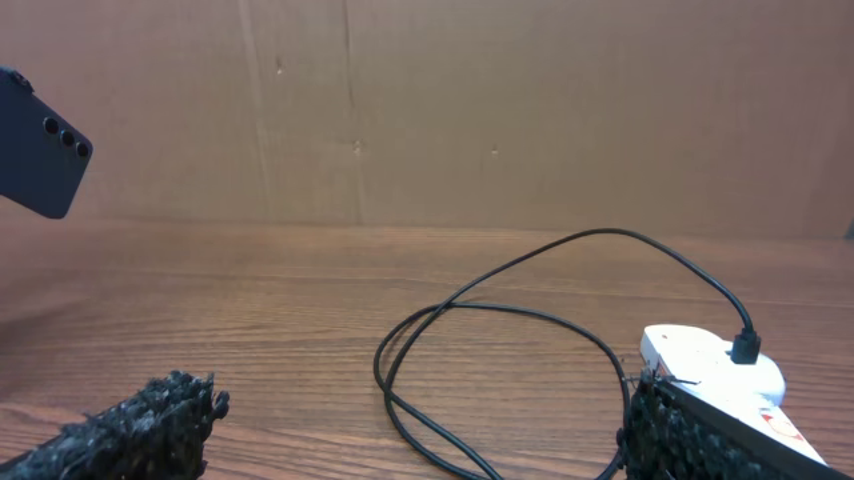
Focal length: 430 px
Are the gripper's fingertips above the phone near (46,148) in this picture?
No.
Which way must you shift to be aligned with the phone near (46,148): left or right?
Left, judging by the image.
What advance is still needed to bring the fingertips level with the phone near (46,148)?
25.4 cm more.
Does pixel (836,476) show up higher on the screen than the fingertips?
No.
